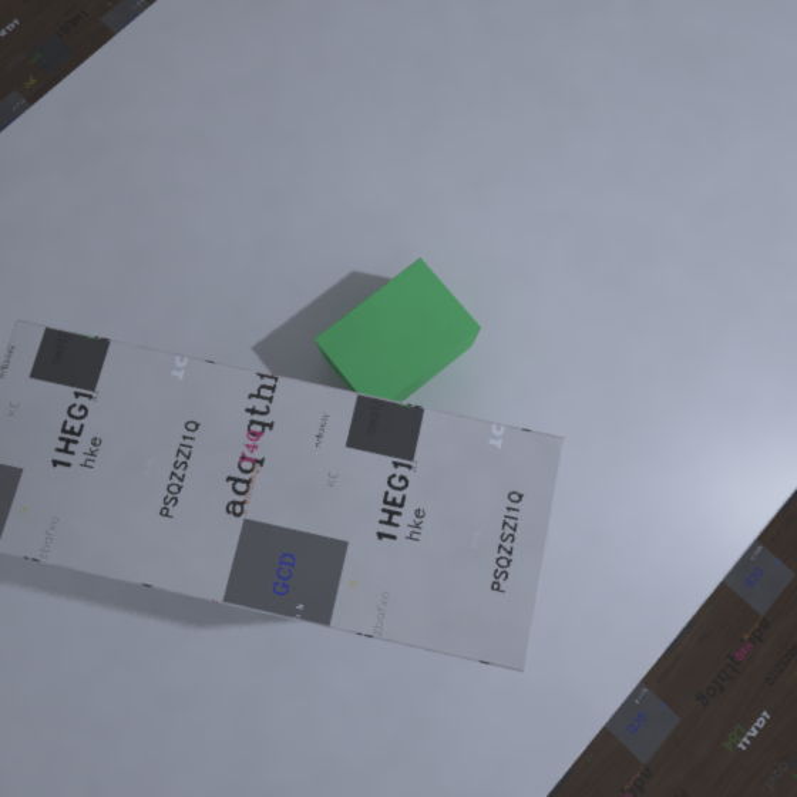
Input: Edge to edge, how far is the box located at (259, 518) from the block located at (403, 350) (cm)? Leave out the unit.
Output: 0.8
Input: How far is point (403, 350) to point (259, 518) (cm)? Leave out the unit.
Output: 13.6
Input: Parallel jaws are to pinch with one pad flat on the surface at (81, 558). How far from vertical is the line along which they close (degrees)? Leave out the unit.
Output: 0
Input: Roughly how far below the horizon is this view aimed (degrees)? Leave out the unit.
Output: 80
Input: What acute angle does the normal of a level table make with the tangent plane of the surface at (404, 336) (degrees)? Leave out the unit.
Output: 90
